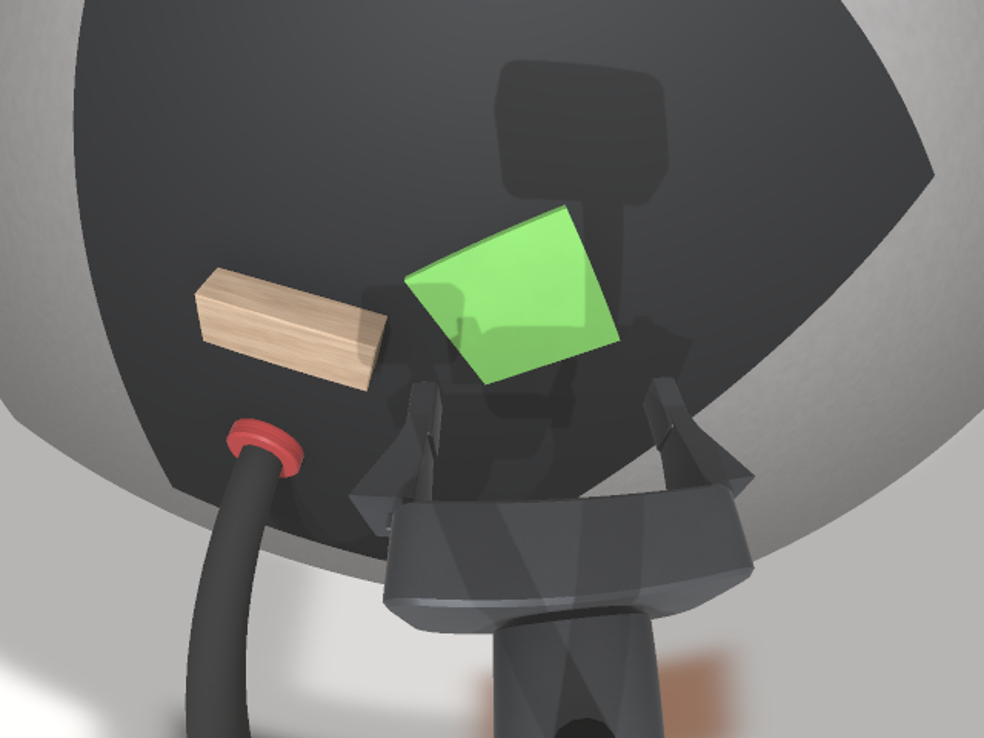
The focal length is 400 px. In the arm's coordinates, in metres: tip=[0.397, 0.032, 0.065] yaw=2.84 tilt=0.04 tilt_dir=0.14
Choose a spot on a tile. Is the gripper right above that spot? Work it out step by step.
Tile: pixel (518, 297)
Going straight down, the gripper lands at: (535, 273)
Error right in the picture ≈ -0.009 m
Error up in the picture ≈ -0.018 m
Picture right, in the arm's axes = (cos(yaw), sin(yaw)) = (cos(2.84), sin(2.84)) = (-0.955, 0.297)
Picture up, in the arm's axes = (-sin(yaw), cos(yaw)) = (-0.297, -0.955)
Move = error right × picture right + error up × picture up = -0.009 × (-0.955, 0.297) + (-0.018) × (-0.297, -0.955) = (0.014, 0.015) m
New position = tip + move = (0.397, 0.032) + (0.014, 0.015) = (0.411, 0.047) m
Length of the move = √(0.014² + 0.015²) = 0.021 m
Lined up (within 0.02 m)? 0.021 ≥ 0.02, so no
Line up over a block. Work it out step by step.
Block: pixel (291, 328)
Going straight down, the gripper lands at: (535, 273)
Error right in the picture ≈ -0.150 m
Error up in the picture ≈ -0.016 m
Picture right, in the arm's axes = (cos(yaw), sin(yaw)) = (cos(2.84), sin(2.84)) = (-0.955, 0.297)
Picture up, in the arm's axes = (-sin(yaw), cos(yaw)) = (-0.297, -0.955)
Move = error right × picture right + error up × picture up = -0.150 × (-0.955, 0.297) + (-0.016) × (-0.297, -0.955) = (0.148, -0.029) m
New position = tip + move = (0.397, 0.032) + (0.148, -0.029) = (0.545, 0.003) m
Length of the move = √(0.148² + (-0.029)²) = 0.151 m
Lined up before the move (within 0.02 m)? 0.151 ≥ 0.02, so no
